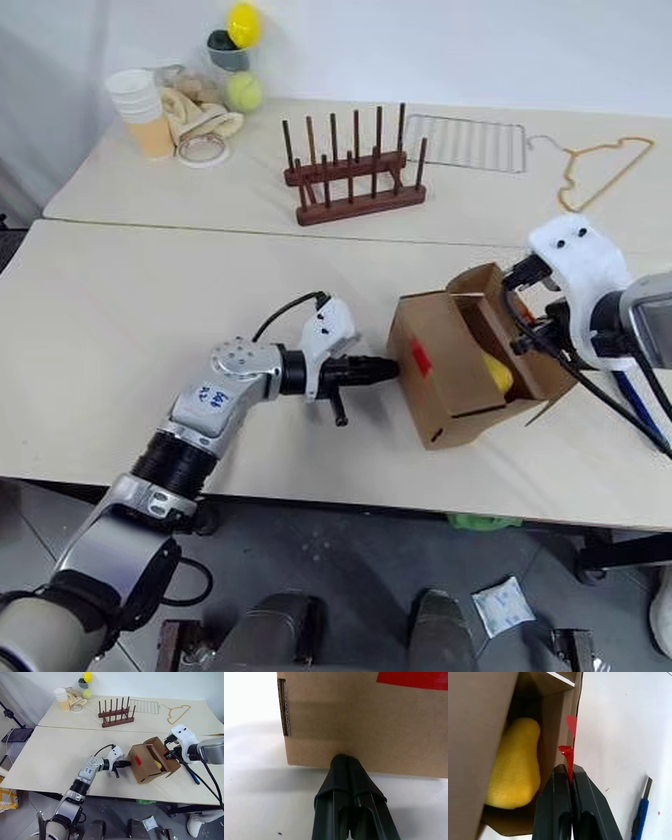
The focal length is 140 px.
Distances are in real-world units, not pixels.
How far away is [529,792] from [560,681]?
103mm

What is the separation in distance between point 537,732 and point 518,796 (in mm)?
61

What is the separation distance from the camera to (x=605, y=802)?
0.063m

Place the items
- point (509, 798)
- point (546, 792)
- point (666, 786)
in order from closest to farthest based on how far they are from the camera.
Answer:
point (546, 792) → point (509, 798) → point (666, 786)

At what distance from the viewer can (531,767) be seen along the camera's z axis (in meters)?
0.120

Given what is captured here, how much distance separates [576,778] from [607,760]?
0.161 meters

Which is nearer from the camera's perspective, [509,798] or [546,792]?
[546,792]

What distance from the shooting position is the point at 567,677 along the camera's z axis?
0.125 meters

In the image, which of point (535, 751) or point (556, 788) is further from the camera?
point (535, 751)

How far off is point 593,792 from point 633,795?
0.190 m

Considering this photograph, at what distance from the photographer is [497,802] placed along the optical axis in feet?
0.339

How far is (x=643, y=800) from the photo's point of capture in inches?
8.23

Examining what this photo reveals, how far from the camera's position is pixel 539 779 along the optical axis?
0.126m

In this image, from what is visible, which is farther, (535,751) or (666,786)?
(666,786)

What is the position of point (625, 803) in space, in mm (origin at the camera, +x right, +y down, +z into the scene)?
(106, 76, 212)

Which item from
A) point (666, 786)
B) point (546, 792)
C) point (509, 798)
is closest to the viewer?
point (546, 792)

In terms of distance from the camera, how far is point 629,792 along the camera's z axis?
215 millimetres

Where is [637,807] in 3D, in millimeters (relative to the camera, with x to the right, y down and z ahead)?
(127, 83, 215)

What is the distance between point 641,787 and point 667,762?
0.068 meters

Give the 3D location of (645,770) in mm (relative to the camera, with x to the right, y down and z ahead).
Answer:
(145, 25, 224)

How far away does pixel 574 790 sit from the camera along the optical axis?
66 mm

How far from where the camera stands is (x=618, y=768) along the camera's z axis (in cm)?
21.6
